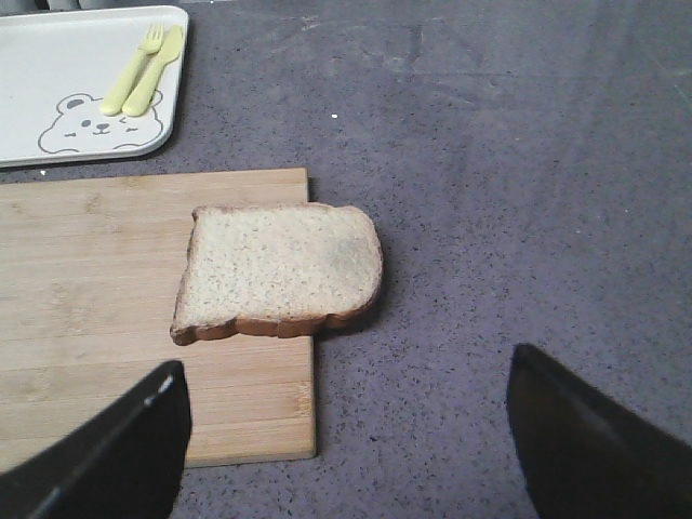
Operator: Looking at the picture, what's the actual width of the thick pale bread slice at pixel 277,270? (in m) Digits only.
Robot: 0.136
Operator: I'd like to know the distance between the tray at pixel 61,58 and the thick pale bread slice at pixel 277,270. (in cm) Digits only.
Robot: 41.0
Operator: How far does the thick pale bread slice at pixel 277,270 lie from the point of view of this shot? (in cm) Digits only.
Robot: 36.7
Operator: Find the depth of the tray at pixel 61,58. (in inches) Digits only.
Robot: 23.2
